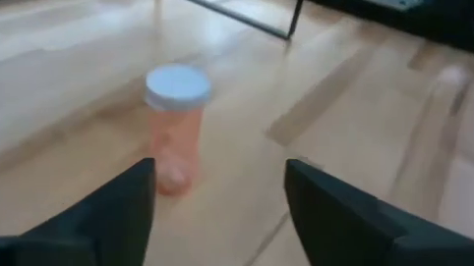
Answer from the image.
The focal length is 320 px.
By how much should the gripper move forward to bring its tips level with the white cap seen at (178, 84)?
2.5 cm
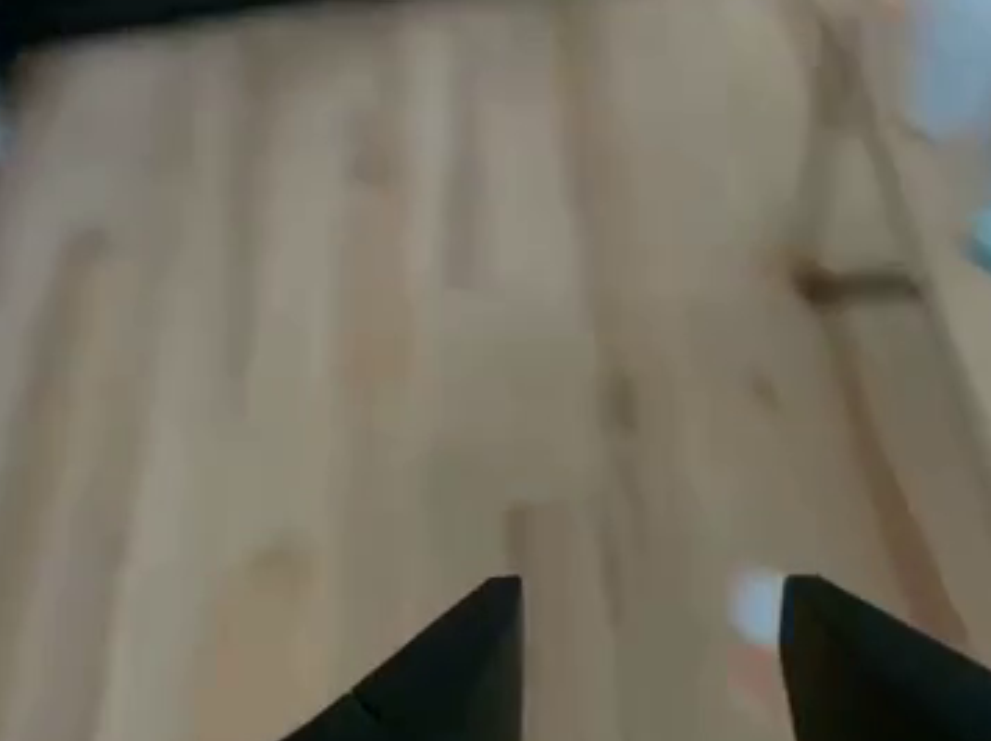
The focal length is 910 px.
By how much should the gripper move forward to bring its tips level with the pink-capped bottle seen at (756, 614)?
23.8 cm
